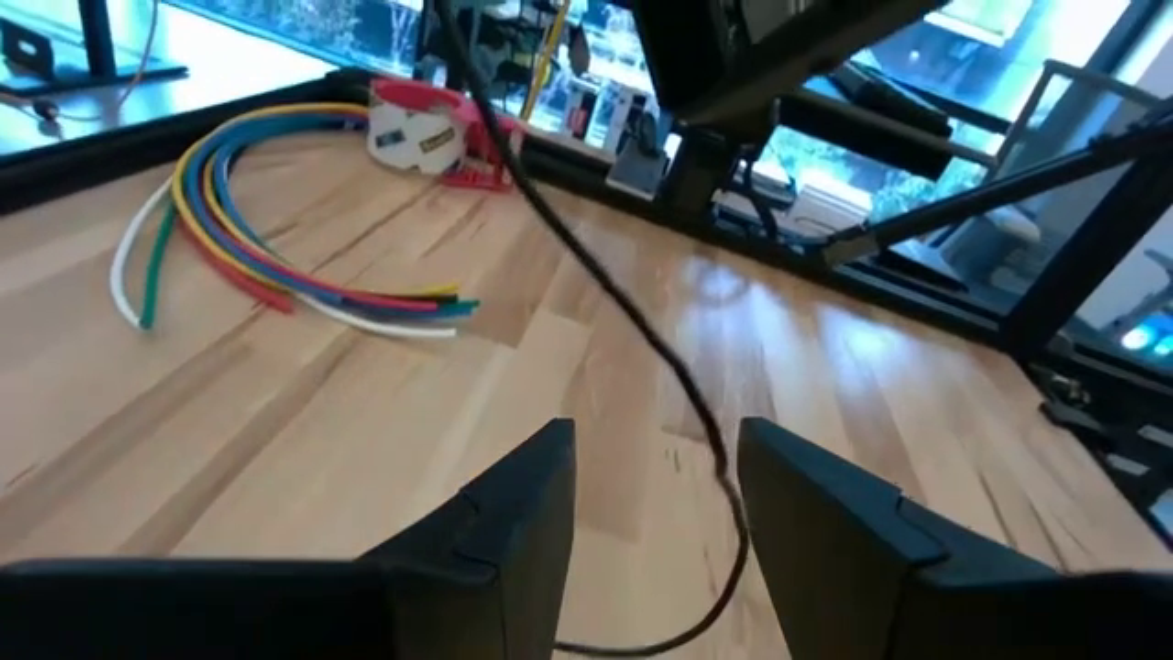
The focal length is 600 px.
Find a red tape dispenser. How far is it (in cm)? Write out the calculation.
Position in the image: (426, 129)
Edges: (371, 115), (497, 151)
Span in pixels = sqrt((497 - 371)^2 + (151 - 115)^2) = 131 px
Real span ≈ 10.9 cm
Distance = focal length * real span / span in pixels = 600 * 10.9 / 131 = 49.9 cm
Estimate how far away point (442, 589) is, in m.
0.042
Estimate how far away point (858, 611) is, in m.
0.063
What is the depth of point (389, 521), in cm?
23.4
